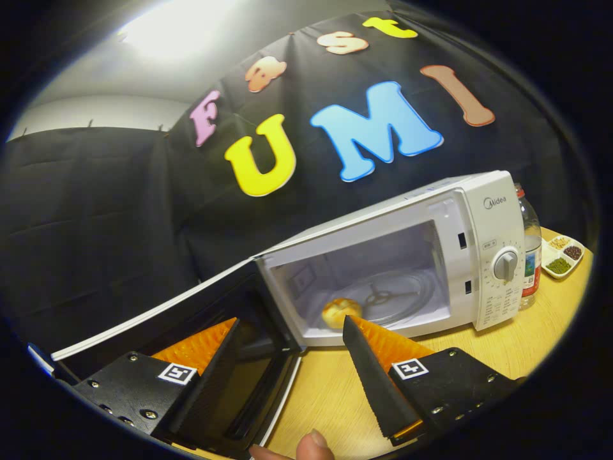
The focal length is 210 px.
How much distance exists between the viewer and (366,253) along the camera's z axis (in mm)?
523

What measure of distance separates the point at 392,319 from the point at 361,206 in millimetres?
386

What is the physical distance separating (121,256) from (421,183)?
44.84 inches

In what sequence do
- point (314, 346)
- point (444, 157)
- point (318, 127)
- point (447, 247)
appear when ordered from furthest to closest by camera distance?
1. point (318, 127)
2. point (444, 157)
3. point (314, 346)
4. point (447, 247)

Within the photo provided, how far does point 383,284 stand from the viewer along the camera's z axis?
444 millimetres

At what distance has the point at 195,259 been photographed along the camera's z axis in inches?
35.64

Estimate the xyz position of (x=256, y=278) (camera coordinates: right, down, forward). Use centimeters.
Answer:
(-7.6, 8.5, 30.5)

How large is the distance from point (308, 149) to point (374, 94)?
0.31 metres

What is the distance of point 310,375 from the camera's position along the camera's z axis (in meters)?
0.27

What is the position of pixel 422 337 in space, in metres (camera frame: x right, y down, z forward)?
(0.187, 0.189, 0.250)

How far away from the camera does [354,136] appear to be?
0.55m

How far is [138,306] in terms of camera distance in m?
0.60

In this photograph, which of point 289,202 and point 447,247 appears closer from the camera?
point 447,247

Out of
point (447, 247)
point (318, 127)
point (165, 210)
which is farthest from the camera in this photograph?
point (165, 210)

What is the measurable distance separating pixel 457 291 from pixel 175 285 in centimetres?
100.3

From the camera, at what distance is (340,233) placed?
0.818ft

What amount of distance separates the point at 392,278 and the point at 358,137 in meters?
0.46

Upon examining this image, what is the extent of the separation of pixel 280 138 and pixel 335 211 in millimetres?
346

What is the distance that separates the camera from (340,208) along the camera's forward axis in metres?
0.62

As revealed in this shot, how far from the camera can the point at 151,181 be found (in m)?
0.84

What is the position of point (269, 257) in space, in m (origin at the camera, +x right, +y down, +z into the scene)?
(-0.056, 0.047, 0.307)

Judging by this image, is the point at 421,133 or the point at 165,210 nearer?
the point at 421,133
